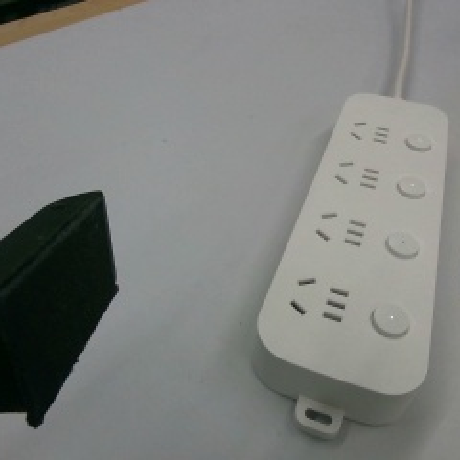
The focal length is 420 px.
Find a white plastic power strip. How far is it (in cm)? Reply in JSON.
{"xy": [340, 359], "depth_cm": 15.7}
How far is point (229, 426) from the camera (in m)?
0.169
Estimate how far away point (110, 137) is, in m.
0.301
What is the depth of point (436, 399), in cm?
17.8
